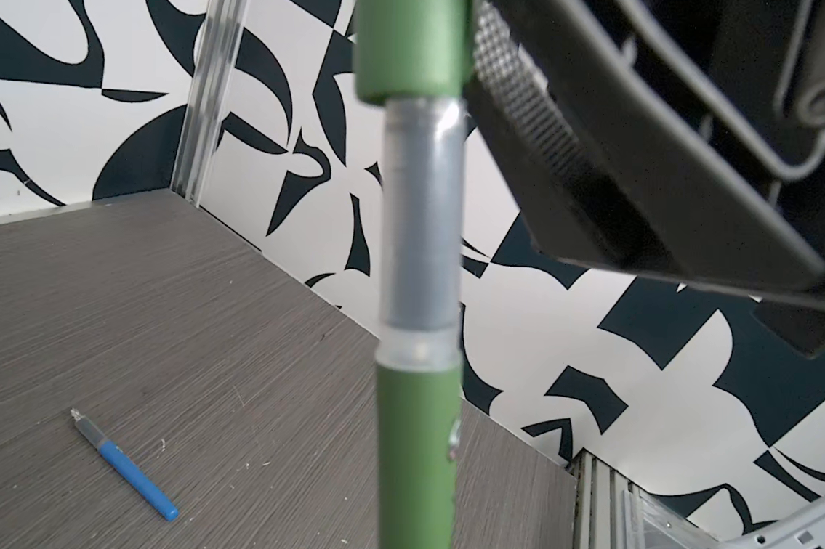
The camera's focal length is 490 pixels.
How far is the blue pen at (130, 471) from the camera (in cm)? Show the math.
Physical size ≈ 12.3 cm
Opposite edges: (70, 411), (176, 517)
Size in pixels = √((176 − 70)² + (517 − 411)²) = 150 px
Depth = focal length × physical size / size in pixels = 490 × 12.3 / 150 = 40.2 cm
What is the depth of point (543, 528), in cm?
56.1
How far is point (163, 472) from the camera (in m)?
0.402
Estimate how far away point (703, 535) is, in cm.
69.3
